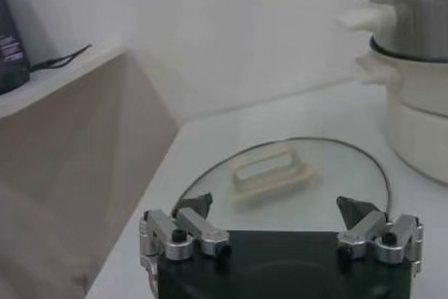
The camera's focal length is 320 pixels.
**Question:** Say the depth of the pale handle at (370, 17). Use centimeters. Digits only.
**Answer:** 31.2

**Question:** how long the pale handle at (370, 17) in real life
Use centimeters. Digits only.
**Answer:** 5.9

